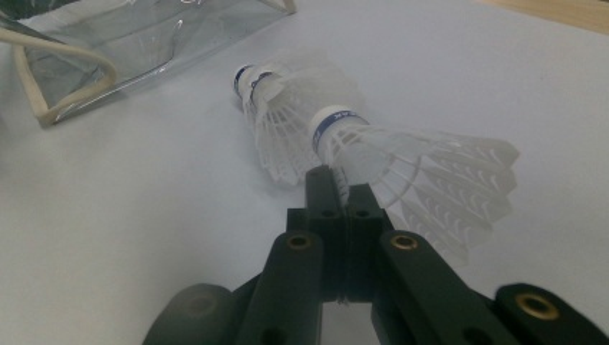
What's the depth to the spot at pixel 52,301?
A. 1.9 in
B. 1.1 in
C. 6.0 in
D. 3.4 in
C.
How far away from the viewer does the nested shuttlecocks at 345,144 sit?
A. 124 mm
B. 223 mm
A.
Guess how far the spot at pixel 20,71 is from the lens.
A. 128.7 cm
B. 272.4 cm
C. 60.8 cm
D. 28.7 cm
D.
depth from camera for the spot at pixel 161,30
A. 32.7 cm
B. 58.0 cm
A.
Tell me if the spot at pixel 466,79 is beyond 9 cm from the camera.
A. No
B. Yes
B.
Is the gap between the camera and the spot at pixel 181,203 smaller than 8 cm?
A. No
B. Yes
A.
